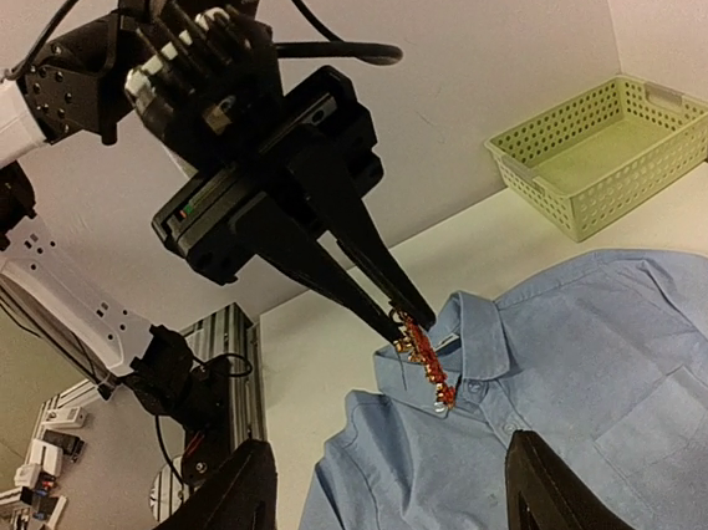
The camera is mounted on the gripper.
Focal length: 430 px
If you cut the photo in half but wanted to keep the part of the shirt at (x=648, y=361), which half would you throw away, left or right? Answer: left
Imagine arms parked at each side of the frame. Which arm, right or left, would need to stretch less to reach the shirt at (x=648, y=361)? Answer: right
